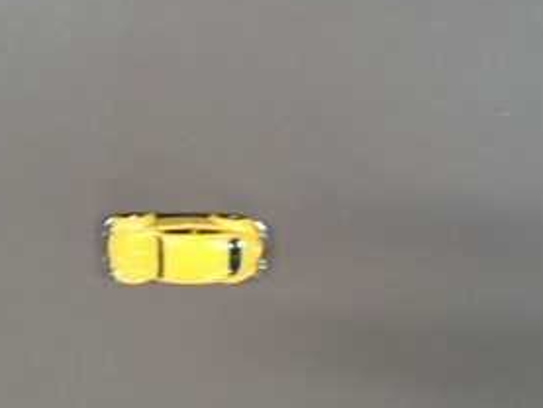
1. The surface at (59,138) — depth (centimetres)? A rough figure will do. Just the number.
50
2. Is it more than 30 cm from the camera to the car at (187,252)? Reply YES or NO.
YES
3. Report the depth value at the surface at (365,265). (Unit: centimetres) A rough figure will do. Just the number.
55
